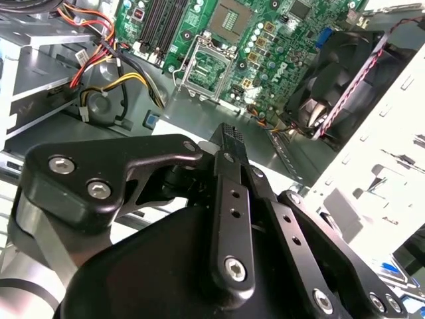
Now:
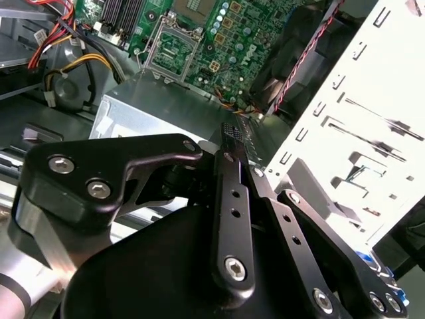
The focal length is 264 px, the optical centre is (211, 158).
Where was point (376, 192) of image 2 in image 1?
[396, 202]
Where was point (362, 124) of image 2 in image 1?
[386, 137]
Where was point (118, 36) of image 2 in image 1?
[155, 55]
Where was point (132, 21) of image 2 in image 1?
[169, 40]
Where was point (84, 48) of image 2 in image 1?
[119, 65]
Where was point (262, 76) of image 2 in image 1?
[297, 95]
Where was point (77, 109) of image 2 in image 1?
[109, 123]
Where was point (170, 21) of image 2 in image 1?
[205, 40]
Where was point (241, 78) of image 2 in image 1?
[272, 95]
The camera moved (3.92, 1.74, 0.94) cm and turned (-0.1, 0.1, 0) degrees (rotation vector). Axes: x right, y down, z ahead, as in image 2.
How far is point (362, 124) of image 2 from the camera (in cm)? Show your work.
Match in image 1: (386, 137)
Lens distortion: small
Corrected for the turn = (386, 137) rotated by (0.1, -0.1, 0) degrees = (385, 137)
Parallax in x = 385 - 362 = 23 px
Pixels from centre = 385 - 211 = 174 px
Depth = (focal length × move right - pixels from centre × move ahead) / parallax = (264 × 3.92 - 174 × 0.94) / 23 = (1034.88 - 163.56) / 23 = 871.32 / 23 = 37.9 cm
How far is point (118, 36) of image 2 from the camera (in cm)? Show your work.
Match in image 1: (155, 55)
Lens distortion: small
Corrected for the turn = (155, 55) rotated by (0.1, -0.1, 0) degrees = (154, 54)
Parallax in x = 154 - 118 = 36 px
Pixels from centre = 154 - 211 = -57 px
Depth = (focal length × move right - pixels from centre × move ahead) / parallax = (264 × 3.92 - (-57) × 0.94) / 36 = (1034.88 - (-53.58)) / 36 = 1088.46 / 36 = 30.2 cm
